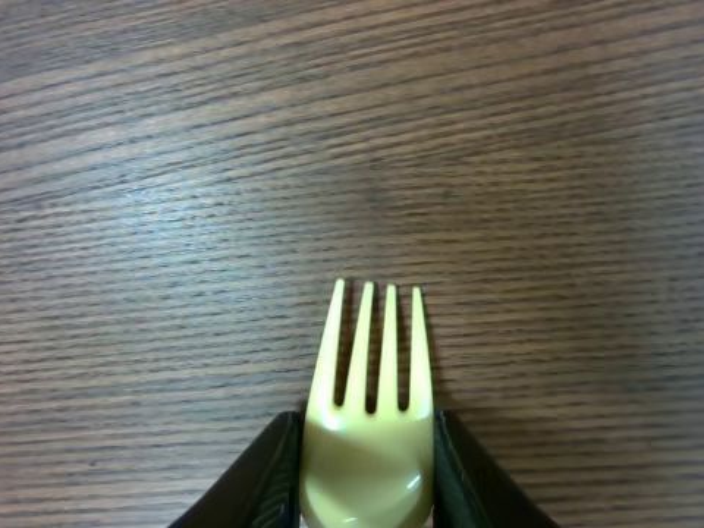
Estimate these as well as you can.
| the spot at [231, 41] depth estimate | 4.0 inches |
| range to the spot at [568, 247] | 3.8 inches |
| camera range to the spot at [184, 477] | 4.2 inches |
| the spot at [481, 495] depth | 2.4 inches |
